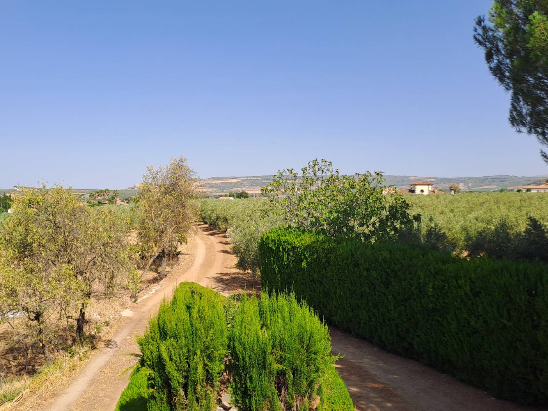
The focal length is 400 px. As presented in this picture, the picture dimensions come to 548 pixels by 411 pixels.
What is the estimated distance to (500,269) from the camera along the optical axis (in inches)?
377

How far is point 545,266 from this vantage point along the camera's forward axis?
9.79m

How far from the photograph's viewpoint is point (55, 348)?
16585 mm

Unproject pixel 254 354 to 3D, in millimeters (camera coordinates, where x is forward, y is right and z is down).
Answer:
(4831, -241, 1805)

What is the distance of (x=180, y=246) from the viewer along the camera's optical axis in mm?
37771

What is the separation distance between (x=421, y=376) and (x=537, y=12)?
31.9 ft

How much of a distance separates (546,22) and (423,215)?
1682 centimetres

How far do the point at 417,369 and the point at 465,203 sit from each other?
26366mm

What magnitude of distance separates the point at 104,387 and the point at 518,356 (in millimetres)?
10254

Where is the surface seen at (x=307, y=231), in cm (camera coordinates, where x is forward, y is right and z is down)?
(1763, 139, 116)

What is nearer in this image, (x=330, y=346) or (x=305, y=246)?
(x=330, y=346)

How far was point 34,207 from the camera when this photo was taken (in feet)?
47.4

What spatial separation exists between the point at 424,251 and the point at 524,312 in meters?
3.37

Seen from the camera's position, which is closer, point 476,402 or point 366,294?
point 476,402

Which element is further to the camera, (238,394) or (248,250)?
(248,250)

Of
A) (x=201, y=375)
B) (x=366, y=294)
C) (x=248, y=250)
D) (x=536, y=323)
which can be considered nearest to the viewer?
(x=201, y=375)

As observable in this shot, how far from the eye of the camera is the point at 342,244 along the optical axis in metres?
13.9

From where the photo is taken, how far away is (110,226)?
16.8m

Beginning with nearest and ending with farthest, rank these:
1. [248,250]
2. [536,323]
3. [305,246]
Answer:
[536,323] < [305,246] < [248,250]

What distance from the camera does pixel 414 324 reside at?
11188 millimetres

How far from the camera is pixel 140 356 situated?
4.95m

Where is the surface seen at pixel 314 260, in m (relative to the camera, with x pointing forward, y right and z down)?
(14.85, 1.44, 2.01)

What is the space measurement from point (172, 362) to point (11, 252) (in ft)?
39.4
